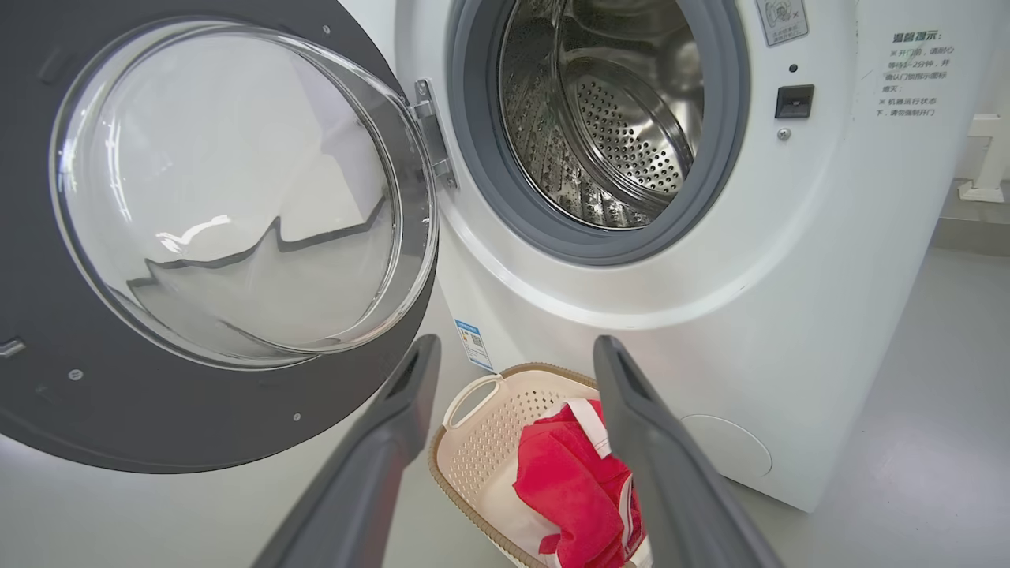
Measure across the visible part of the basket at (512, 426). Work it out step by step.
True size ≈ 22.2 cm
Opposite edges: (481, 530), (532, 364)
Apparent size = √((532 - 481)² + (530 - 364)²) = 174 px
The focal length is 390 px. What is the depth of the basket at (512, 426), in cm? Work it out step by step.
Distance = focal length · true size / apparent size = 390 · 22.2 / 174 = 49.8 cm
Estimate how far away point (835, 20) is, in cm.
22.2
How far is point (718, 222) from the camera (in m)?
0.339
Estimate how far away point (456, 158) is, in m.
0.521
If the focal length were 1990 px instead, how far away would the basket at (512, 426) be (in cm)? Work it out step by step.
Distance = focal length · true size / apparent size = 1990 · 22.2 / 174 = 253.9 cm
